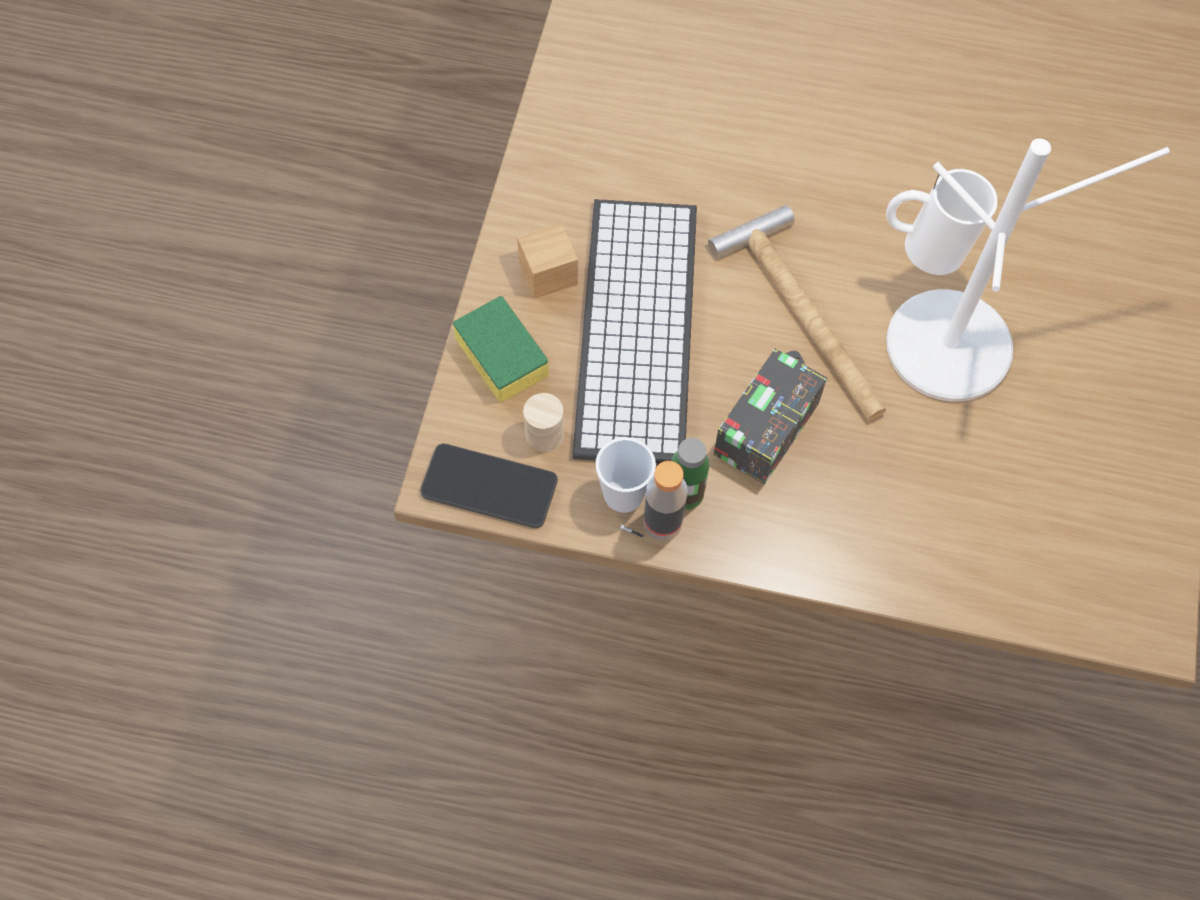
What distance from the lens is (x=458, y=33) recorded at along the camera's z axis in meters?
3.015

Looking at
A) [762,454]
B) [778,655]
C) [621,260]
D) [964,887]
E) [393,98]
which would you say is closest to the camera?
[762,454]

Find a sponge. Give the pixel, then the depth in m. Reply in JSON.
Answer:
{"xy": [501, 348], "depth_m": 1.690}

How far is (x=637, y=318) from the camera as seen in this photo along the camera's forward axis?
5.698ft

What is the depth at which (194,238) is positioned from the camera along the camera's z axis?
9.160 feet

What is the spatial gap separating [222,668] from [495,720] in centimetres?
47.1

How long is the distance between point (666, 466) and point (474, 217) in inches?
55.79

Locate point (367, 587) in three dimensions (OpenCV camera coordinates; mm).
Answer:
(-402, 238, 2489)

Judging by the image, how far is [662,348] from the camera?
171.6 cm

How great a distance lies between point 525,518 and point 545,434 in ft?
0.321

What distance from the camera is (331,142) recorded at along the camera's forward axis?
113.88 inches

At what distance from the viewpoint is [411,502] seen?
164.7 centimetres

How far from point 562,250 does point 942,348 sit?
0.470 m

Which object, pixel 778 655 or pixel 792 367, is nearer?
pixel 792 367

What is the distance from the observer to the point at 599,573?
8.215 feet

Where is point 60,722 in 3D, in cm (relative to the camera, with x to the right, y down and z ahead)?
(-89.4, 45.2, 238.4)

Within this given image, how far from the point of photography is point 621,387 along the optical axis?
1.693 metres

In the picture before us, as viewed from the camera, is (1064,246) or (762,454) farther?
(1064,246)

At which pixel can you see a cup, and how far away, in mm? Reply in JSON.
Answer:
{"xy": [624, 472], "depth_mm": 1650}
